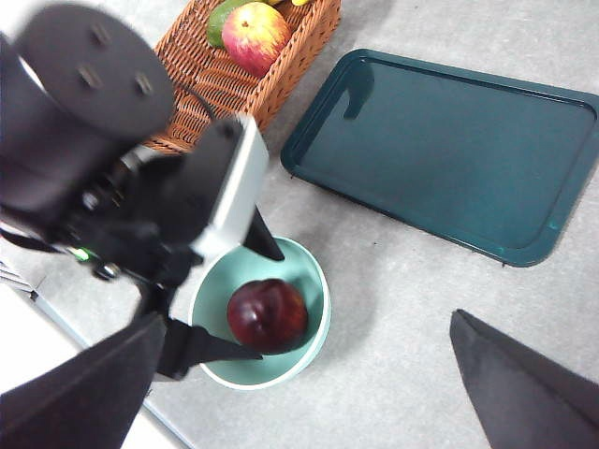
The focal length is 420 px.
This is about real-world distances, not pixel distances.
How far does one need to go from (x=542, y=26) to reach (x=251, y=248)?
348mm

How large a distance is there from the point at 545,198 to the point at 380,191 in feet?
0.433

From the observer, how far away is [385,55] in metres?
0.450

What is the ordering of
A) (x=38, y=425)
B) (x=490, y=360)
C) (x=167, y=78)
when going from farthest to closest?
(x=167, y=78) → (x=490, y=360) → (x=38, y=425)

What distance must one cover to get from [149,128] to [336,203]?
25.8 cm

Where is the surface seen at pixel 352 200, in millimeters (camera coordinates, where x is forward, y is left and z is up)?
(399, -43, 21)

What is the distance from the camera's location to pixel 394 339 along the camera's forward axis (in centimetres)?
33.4

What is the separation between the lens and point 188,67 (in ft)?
1.757

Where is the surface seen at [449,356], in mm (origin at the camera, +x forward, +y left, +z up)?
(314, -106, -99)

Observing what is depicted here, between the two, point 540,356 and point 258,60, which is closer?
point 540,356

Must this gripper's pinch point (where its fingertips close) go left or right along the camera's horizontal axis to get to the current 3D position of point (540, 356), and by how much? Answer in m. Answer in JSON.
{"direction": "right", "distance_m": 0.050}

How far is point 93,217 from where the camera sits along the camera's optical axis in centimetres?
19.2

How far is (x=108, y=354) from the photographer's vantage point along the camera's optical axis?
0.095m

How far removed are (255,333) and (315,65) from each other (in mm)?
322

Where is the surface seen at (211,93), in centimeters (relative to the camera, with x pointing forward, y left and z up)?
(52.5, 11.9, 16.2)

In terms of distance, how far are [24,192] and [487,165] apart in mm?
331

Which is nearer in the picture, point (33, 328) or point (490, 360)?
point (490, 360)

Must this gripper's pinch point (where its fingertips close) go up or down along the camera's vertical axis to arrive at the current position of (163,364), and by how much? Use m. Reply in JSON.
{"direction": "down", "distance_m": 0.049}

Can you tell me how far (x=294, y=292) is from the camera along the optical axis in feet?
1.113

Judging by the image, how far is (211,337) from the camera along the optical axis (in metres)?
0.269

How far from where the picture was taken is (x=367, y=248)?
0.374m

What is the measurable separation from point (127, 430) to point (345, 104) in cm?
39.6

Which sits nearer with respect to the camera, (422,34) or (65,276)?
(422,34)

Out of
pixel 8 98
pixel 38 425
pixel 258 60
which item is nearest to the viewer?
pixel 38 425

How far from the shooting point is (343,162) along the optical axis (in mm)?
418

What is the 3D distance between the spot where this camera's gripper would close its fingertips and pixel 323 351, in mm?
240

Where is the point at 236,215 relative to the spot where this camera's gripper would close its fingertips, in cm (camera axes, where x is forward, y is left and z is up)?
(6.5, 3.3, 3.3)
